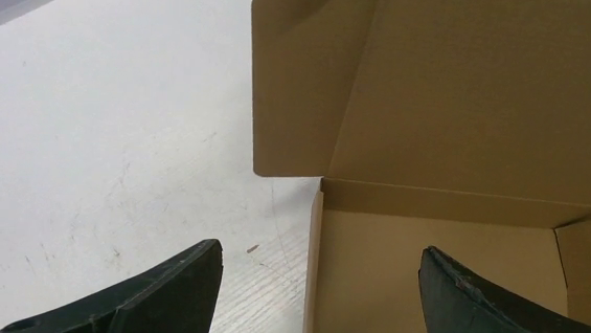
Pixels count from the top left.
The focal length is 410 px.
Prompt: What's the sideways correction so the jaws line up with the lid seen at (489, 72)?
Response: right 8.9 centimeters

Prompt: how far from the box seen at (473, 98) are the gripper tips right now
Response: 15.5 centimeters

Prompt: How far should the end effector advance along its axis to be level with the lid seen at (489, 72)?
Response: 11.9 centimeters

